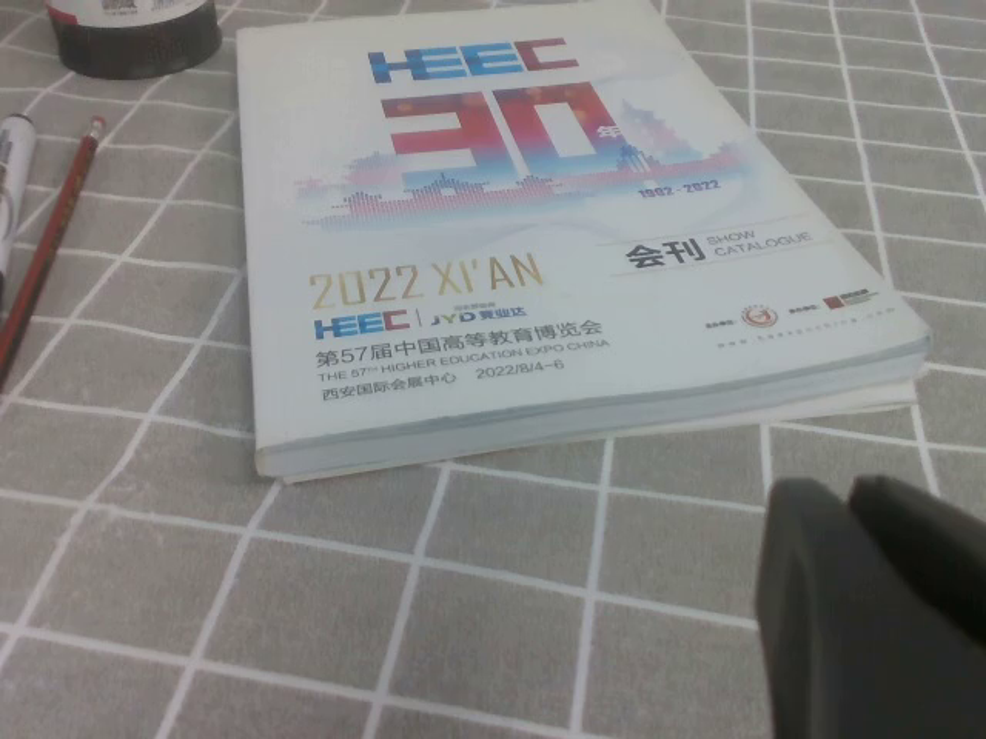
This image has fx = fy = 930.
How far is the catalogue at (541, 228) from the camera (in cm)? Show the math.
Actual span: about 21.2 cm
Edges: (247, 258), (811, 201)
Span in pixels = sqrt((811 - 247)^2 + (258 - 201)^2) = 567 px
Depth = focal length * actual span / span in pixels = 930 * 21.2 / 567 = 34.8 cm
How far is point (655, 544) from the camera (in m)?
0.262
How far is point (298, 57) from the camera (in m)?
0.449
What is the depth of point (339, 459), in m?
0.274
